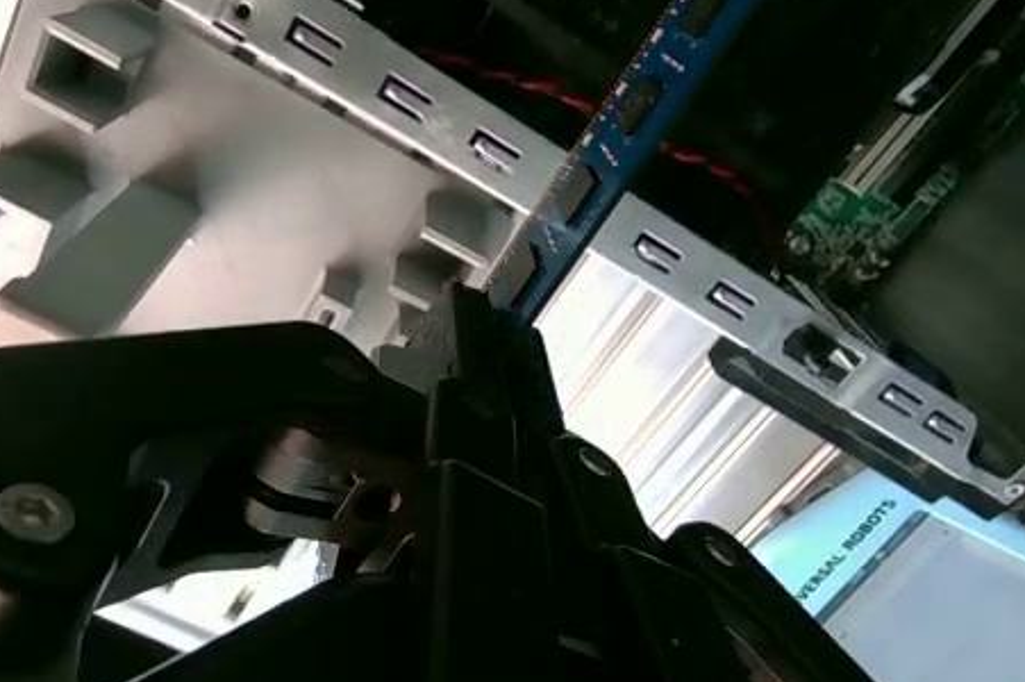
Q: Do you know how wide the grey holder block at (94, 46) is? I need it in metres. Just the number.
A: 0.037
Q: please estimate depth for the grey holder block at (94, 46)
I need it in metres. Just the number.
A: 0.306
